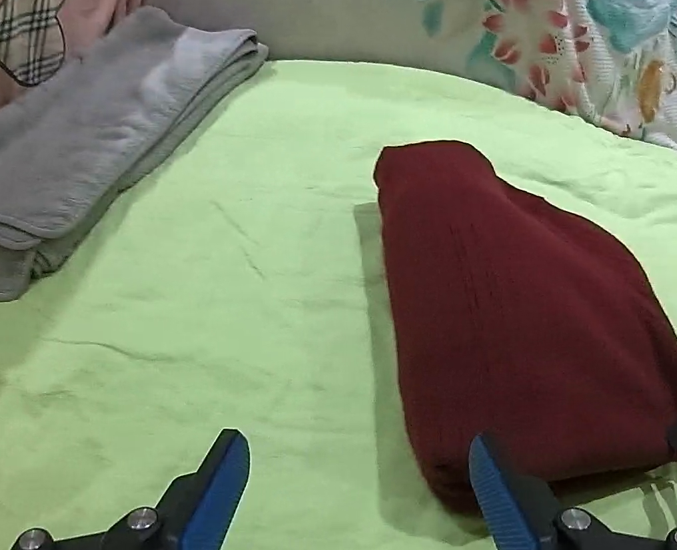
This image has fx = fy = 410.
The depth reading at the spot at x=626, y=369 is 21 centimetres.
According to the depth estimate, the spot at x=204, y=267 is 32 centimetres from the camera.
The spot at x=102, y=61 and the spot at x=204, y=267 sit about 37 centimetres from each other.
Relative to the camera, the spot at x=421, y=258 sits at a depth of 26 centimetres.
